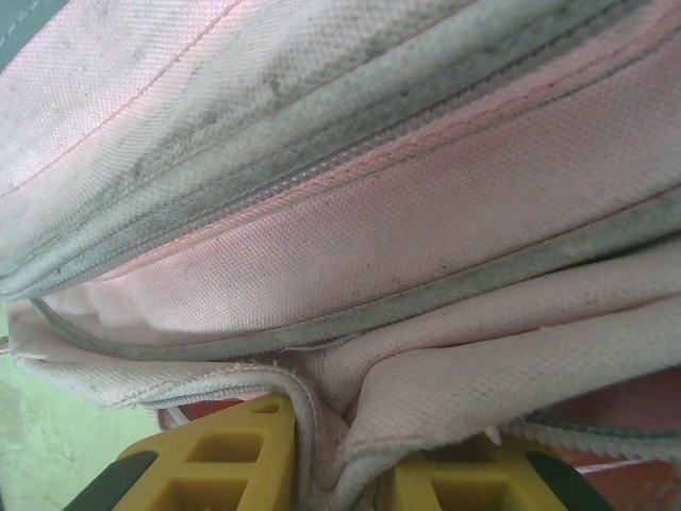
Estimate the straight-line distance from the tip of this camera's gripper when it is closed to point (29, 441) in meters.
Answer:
0.262

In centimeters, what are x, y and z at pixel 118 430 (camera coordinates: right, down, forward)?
(-11.2, 9.1, 21.3)

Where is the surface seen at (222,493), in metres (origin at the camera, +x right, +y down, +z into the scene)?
(-0.016, 0.034, 0.059)

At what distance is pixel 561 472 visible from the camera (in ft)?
0.191

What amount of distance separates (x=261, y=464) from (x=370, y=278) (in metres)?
0.061

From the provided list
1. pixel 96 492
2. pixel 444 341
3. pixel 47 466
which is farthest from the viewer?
pixel 47 466

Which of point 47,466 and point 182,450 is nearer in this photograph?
point 182,450

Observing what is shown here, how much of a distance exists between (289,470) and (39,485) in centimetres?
28.4

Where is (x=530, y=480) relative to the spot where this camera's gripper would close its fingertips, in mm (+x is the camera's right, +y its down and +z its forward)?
(25, -3, -38)

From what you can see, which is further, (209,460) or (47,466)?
(47,466)

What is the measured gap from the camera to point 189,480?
0.191 ft

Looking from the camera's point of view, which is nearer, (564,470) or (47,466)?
(564,470)

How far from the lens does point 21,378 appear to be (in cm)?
24.8

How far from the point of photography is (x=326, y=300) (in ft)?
0.389

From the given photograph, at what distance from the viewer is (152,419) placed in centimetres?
19.9

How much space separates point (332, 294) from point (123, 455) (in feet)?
0.214

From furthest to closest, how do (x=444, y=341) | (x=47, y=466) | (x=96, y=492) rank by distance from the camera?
1. (x=47, y=466)
2. (x=444, y=341)
3. (x=96, y=492)

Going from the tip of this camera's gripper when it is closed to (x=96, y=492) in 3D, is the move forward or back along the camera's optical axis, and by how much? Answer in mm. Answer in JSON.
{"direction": "back", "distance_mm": 40}

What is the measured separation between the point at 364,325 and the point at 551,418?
5.1cm

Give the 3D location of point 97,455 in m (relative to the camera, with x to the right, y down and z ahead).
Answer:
(-0.130, 0.109, 0.225)

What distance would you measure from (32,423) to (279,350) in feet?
0.725

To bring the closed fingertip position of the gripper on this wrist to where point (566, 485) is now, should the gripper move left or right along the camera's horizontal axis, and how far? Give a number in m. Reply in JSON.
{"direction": "right", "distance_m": 0.030}

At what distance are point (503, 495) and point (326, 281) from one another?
6.8 cm

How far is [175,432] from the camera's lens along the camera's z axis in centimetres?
6.9

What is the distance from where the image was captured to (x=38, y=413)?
0.245 m

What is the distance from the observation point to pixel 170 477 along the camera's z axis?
5.8cm

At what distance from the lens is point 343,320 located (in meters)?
0.116
